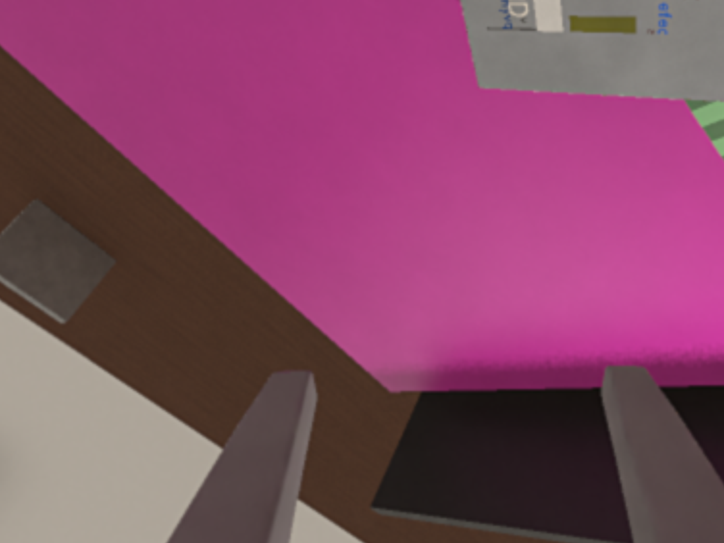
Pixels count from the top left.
> How far off is point column 699, row 25 from whoever took this picture?
Looks like 30.5 cm.
> How far off is point column 174, row 164 from whoever took this picture?
Looks like 70.3 cm.
> How far off is point column 345, row 220 from whoever took this picture?
Looks like 64.8 cm.
> How far off is point column 547, row 328 from whoever took this picture?
Looks like 63.9 cm.
> How far off is point column 407, row 2 from whoever took this picture?
Looks like 43.1 cm.
> How far off is point column 478, row 434 from whoever took this picture?
Looks like 84.1 cm.
> Estimate depth: point column 218, row 291.
Around 289.4 cm.
